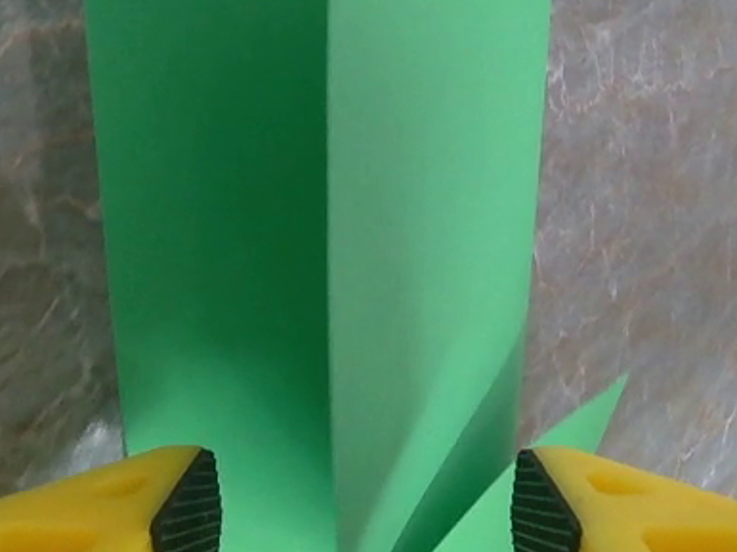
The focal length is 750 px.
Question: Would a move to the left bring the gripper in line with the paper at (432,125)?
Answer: no

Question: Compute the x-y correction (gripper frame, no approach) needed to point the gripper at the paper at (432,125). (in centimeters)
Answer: right by 1.1 centimeters; up by 2.8 centimeters

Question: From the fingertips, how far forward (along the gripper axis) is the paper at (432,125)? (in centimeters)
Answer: about 5.2 centimeters

